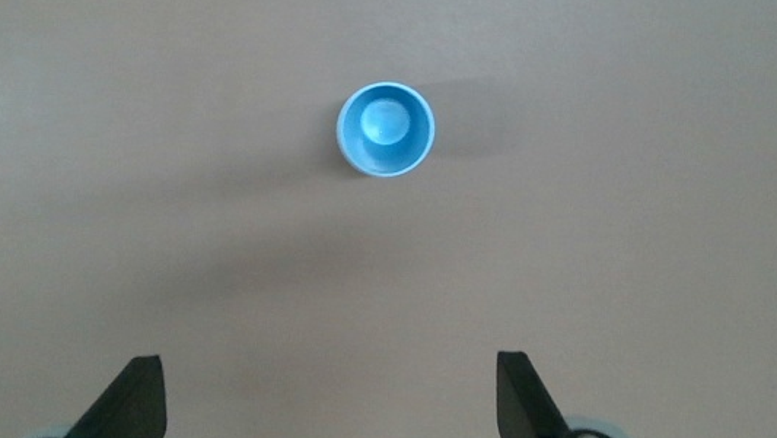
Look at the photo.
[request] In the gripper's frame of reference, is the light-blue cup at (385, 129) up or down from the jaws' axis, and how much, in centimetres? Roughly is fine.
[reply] Up 4 centimetres.
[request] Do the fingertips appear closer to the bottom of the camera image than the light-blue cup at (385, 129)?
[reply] Yes.
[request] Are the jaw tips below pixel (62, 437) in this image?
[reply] No.
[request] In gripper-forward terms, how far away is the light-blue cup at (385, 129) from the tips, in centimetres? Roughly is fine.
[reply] Approximately 42 centimetres.
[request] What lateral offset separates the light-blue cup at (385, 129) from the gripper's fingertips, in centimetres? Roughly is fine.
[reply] Right 3 centimetres.
